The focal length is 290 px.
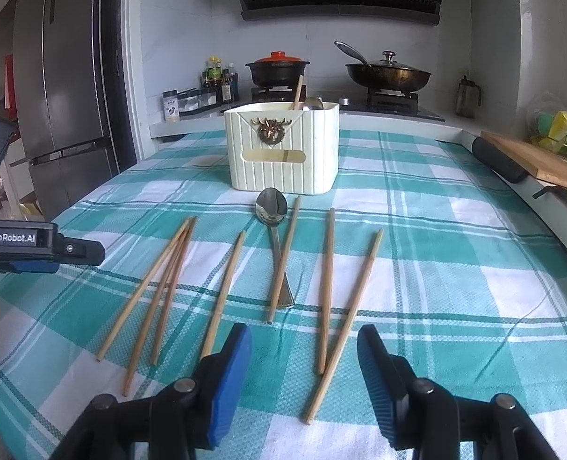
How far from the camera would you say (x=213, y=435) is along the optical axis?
0.06 m

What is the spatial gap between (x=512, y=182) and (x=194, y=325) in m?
0.56

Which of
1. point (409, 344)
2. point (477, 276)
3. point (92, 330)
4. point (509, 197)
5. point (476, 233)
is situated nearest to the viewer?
point (409, 344)

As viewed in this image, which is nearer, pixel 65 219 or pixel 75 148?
pixel 65 219

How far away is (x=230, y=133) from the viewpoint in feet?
1.35

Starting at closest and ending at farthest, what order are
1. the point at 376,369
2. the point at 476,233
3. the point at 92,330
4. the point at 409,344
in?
the point at 376,369, the point at 409,344, the point at 92,330, the point at 476,233

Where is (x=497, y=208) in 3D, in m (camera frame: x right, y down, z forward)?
(0.345, -0.044, 0.371)

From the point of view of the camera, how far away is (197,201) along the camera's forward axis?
43.1 cm

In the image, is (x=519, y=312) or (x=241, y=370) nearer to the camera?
(x=241, y=370)

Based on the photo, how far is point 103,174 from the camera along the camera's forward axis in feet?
3.31

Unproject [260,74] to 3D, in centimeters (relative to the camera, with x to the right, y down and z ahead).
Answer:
(-9.6, -60.6, 99.4)

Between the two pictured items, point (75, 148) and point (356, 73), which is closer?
point (356, 73)

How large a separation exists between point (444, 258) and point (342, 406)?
0.20 m

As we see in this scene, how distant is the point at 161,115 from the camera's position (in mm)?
979

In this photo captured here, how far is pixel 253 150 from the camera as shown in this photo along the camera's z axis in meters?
0.41

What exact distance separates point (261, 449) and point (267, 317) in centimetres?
10.4

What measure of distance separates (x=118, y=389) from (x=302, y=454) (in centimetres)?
13.7

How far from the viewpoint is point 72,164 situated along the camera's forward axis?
103.3cm

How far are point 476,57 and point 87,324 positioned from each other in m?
1.52

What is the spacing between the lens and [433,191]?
1.376 ft

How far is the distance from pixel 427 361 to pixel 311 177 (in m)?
0.30

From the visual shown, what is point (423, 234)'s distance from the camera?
0.32 m

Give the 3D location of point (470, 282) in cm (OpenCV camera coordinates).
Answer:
(18.3, 4.9, 23.7)
